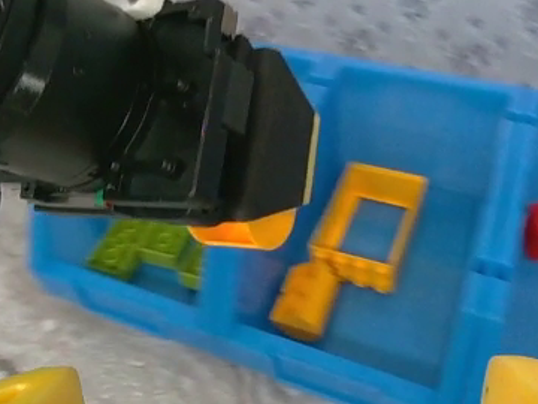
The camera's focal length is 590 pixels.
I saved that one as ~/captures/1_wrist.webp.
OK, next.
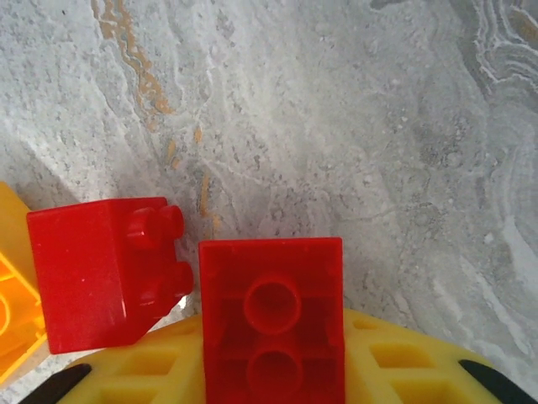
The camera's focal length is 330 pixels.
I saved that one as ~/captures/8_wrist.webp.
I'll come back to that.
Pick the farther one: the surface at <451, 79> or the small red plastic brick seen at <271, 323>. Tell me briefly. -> Looks like the surface at <451, 79>.
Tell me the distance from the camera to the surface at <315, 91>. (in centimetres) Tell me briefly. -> 9.4 cm, roughly.
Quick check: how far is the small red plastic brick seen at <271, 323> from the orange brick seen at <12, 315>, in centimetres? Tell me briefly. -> Just about 6.5 cm.
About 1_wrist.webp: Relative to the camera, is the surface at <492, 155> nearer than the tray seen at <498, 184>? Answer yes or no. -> No.
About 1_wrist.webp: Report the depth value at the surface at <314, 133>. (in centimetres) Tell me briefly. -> Roughly 21.6 cm.
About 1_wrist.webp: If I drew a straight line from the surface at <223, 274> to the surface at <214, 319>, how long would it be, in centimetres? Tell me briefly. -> About 3.3 cm apart.
